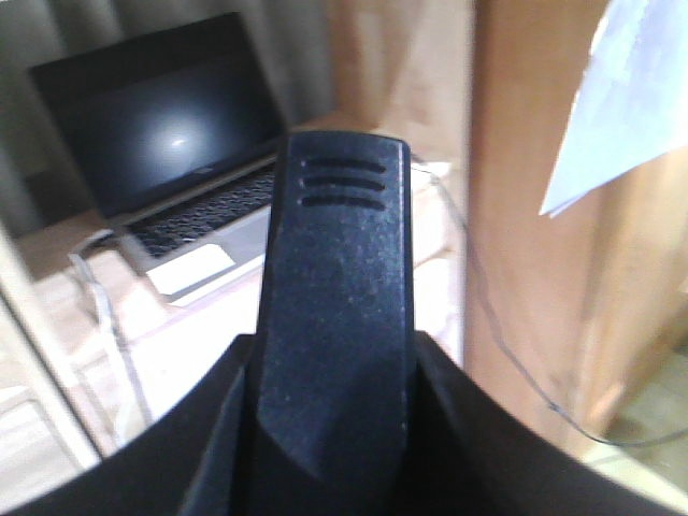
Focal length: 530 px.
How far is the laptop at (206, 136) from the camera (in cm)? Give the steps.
Physical span: about 30.7 cm
Endpoints: (92, 194), (275, 103)
Span in the image = sqrt((275 - 92)^2 + (194 - 103)^2) = 204 px
Distance = focal length * physical span / span in the image = 530 * 30.7 / 204 = 79.8 cm
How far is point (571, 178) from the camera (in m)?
0.373
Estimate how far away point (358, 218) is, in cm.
11.2
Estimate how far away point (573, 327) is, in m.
0.922
